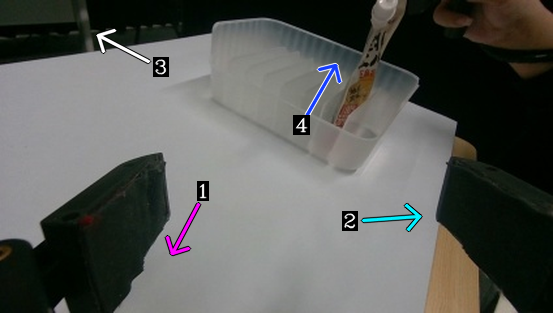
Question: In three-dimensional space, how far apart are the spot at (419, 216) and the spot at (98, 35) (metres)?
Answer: 2.475 m.

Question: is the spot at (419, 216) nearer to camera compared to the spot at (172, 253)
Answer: No.

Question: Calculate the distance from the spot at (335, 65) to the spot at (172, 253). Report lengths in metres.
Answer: 0.320 m.

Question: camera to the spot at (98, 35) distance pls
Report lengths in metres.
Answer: 2.055 m.

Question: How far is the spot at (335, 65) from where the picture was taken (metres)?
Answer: 0.397 m.

